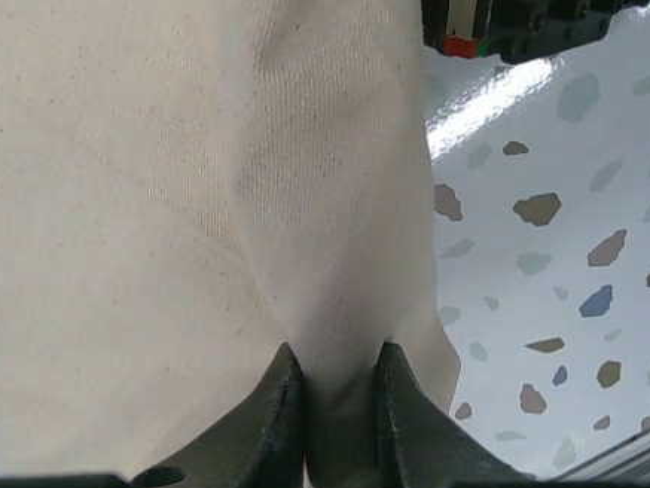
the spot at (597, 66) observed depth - 21.1 cm
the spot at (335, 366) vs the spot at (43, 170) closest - the spot at (335, 366)
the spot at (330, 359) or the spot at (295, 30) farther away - the spot at (330, 359)
